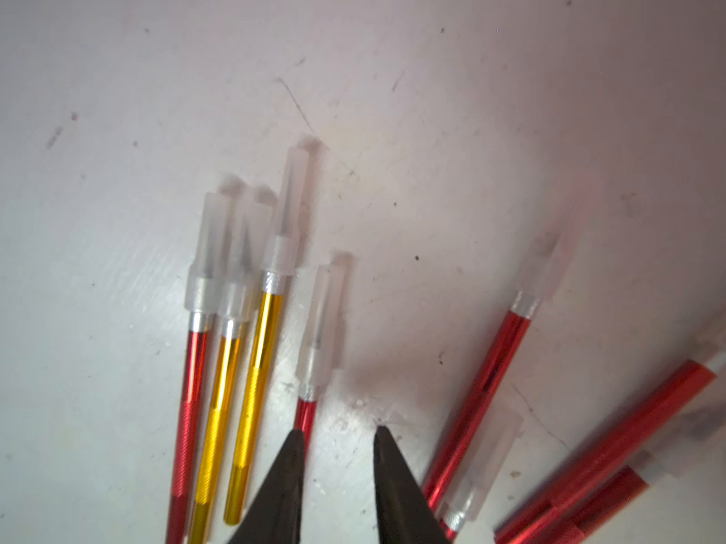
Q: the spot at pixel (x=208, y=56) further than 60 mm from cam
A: Yep.
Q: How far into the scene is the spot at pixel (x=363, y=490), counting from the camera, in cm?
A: Approximately 12.6 cm.
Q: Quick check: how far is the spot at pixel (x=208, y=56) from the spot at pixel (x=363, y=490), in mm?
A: Approximately 167 mm.
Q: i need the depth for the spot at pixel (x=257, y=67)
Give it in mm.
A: Approximately 105 mm.
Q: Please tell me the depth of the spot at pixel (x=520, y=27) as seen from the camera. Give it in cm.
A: Approximately 10.5 cm.
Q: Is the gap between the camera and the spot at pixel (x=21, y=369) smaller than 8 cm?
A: Nope.
